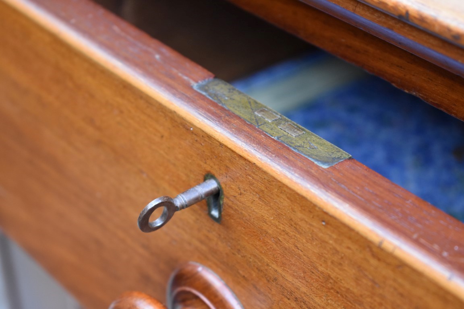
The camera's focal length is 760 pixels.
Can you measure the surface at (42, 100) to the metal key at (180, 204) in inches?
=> 5.5in
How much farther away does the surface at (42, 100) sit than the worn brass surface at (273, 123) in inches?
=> 3.6in
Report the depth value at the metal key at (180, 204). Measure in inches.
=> 11.4in
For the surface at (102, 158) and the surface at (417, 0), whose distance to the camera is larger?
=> the surface at (102, 158)
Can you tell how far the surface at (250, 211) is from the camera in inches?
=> 11.5in
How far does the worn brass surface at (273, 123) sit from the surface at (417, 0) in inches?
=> 2.8in
